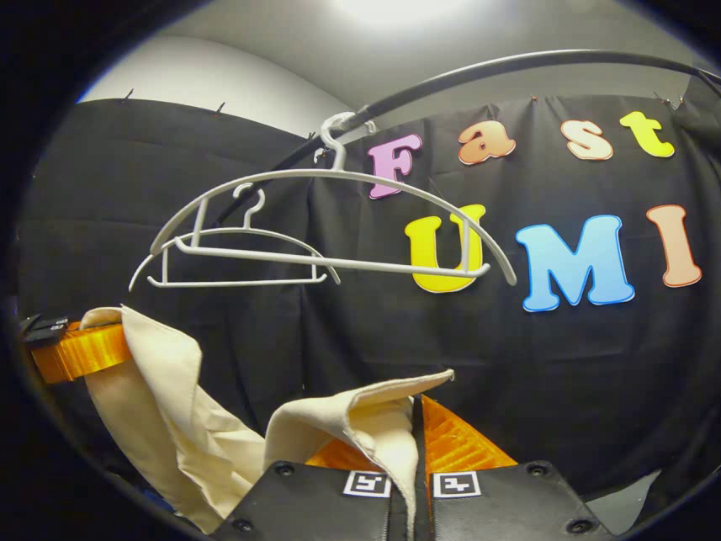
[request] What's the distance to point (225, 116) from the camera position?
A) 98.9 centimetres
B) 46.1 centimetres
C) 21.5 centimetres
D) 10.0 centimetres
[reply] A
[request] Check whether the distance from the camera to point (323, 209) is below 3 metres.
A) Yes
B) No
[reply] A
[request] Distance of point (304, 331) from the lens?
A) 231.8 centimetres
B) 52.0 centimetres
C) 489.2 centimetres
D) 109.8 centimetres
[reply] D
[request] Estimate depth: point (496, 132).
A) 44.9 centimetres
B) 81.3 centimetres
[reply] B
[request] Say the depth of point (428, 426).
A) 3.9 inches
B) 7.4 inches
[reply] A
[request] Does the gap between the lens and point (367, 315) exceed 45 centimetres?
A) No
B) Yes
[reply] B
